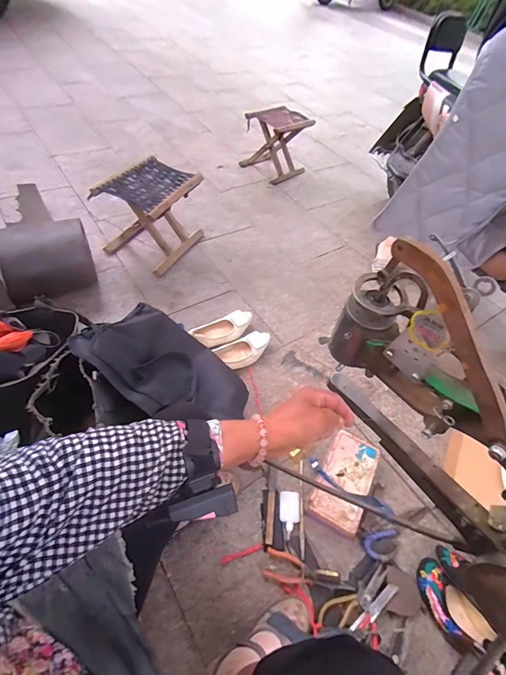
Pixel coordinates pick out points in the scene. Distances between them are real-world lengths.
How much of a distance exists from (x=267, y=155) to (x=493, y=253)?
3.497 ft

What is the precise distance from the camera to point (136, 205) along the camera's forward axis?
1158mm

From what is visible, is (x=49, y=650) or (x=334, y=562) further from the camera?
(x=334, y=562)

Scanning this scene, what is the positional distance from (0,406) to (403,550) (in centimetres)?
88.3

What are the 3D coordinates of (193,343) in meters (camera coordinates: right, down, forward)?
(-0.151, 0.015, 0.894)

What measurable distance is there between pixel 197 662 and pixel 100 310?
90.7 cm

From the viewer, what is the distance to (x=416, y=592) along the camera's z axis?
0.720 metres

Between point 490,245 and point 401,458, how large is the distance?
0.948m

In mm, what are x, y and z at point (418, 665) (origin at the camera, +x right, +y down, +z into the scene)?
(308, 611, 656)

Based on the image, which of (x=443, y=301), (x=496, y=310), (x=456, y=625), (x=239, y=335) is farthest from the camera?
(x=496, y=310)

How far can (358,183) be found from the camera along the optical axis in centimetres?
165.4

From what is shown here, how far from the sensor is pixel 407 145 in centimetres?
137.4

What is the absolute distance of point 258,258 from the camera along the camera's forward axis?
1312 millimetres

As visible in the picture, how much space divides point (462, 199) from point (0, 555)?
1.130m

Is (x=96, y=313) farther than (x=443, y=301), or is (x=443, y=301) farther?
(x=96, y=313)

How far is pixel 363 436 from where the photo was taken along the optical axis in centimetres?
91.5

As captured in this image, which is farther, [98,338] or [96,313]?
[96,313]

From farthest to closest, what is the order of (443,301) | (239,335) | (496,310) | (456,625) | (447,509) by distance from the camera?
(496,310), (239,335), (456,625), (447,509), (443,301)

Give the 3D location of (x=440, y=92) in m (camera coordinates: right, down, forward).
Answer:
(0.639, -0.832, 1.197)

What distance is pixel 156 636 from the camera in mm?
641

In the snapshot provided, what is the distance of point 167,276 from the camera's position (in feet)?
4.084

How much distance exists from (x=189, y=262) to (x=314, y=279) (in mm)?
456

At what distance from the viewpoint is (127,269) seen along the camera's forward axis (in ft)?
4.173
